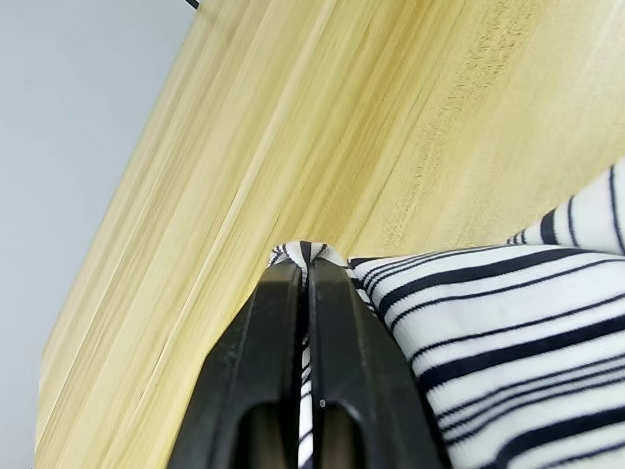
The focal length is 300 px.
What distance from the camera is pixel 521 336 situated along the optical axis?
6.6cm

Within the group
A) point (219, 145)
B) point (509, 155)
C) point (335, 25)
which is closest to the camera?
point (509, 155)

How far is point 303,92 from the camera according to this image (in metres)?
0.266

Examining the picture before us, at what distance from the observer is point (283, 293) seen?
0.070 meters

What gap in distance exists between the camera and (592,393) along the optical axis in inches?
2.36

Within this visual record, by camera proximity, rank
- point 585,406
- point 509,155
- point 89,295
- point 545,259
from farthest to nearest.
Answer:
1. point 89,295
2. point 509,155
3. point 545,259
4. point 585,406

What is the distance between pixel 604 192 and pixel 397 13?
193 mm

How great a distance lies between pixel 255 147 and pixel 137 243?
254mm

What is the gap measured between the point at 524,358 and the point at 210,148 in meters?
0.368

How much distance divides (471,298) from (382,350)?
3.2cm

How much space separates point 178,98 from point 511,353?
0.689 metres

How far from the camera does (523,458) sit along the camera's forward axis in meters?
0.056

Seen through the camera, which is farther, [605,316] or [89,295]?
[89,295]

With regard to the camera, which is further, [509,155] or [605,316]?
[509,155]

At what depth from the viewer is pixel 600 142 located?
0.107 metres

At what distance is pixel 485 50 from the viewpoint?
6.13 inches

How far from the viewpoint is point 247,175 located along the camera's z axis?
287 mm

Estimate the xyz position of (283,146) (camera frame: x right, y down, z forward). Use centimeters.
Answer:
(-2.5, -7.5, 26.2)

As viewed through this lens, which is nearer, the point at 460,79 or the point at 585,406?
the point at 585,406

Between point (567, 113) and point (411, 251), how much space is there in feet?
0.263

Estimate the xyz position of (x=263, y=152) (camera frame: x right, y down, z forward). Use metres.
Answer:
(-0.045, -0.075, 0.282)

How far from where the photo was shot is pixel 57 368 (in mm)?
583

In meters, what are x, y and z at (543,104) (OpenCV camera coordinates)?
(0.096, -0.054, 0.128)
